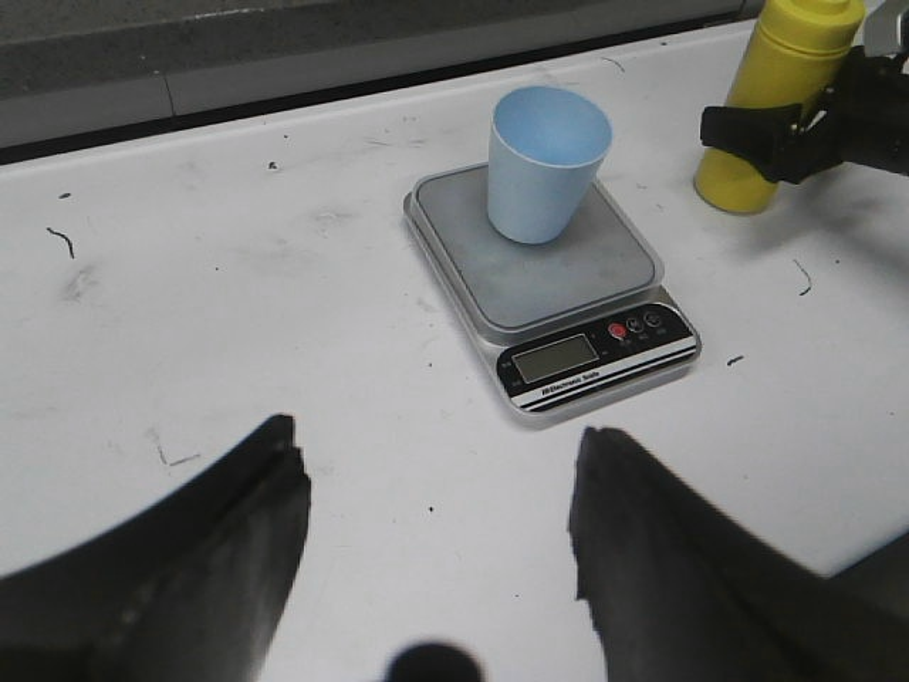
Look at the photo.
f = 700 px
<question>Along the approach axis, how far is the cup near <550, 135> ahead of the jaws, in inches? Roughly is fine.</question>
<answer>The cup near <550, 135>: 15 in.</answer>
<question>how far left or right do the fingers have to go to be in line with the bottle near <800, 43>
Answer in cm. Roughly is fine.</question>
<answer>Just about 22 cm to the right.</answer>
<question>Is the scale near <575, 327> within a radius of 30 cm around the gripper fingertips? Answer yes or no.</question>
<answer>No.</answer>
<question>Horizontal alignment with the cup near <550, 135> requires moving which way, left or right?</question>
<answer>Should be right.</answer>
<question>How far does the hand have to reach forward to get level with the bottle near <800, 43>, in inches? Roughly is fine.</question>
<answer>The bottle near <800, 43>: 15 in.</answer>
